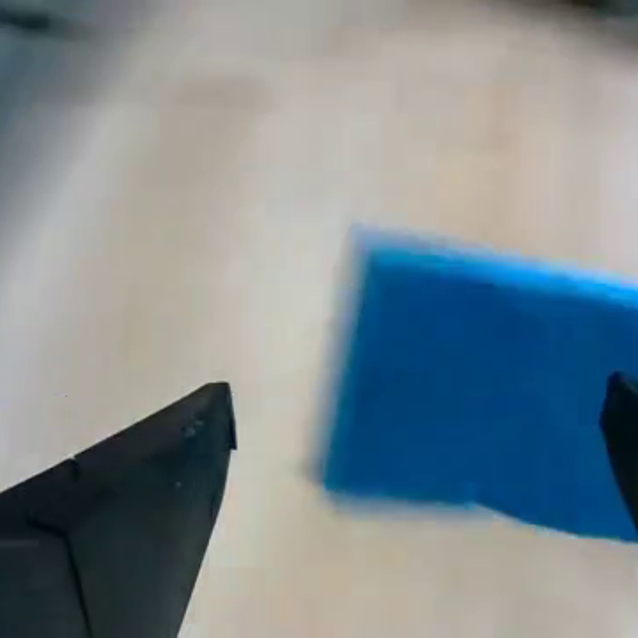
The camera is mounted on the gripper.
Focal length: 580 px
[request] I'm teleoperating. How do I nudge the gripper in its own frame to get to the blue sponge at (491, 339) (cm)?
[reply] Right: 1.5 centimeters, up: 0.7 centimeters, forward: 2.3 centimeters
